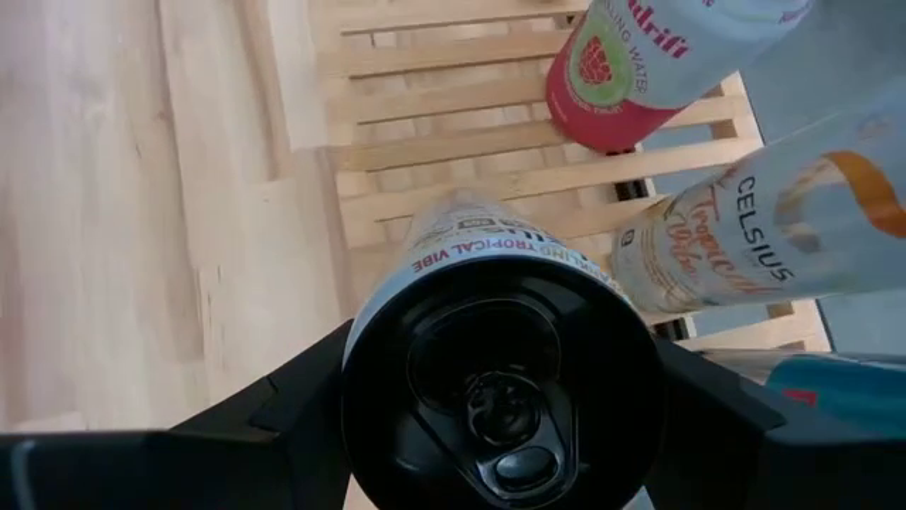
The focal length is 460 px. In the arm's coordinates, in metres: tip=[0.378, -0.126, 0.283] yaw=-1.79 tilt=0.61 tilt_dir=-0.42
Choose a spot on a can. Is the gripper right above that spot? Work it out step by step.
Can: at (499, 361)
Going straight down, the gripper lands at: (493, 335)
Gap right in the picture ≈ -0.007 m
Gap up in the picture ≈ -0.007 m
Picture right, in the arm's axes = (cos(yaw), sin(yaw)) = (cos(-1.79), sin(-1.79)) = (-0.217, -0.976)
Picture up, in the arm's axes = (-sin(yaw), cos(yaw)) = (0.976, -0.217)
Move = gap right × picture right + gap up × picture up = -0.007 × (-0.217, -0.976) + (-0.007) × (0.976, -0.217) = (-0.005, 0.008) m
Target = tip + move = (0.378, -0.126) + (-0.005, 0.008) = (0.373, -0.118) m
Distance to move = √((-0.005)² + 0.008²) = 0.009 m
Lined up (within 0.02 m)? 0.009 < 0.02, so yes
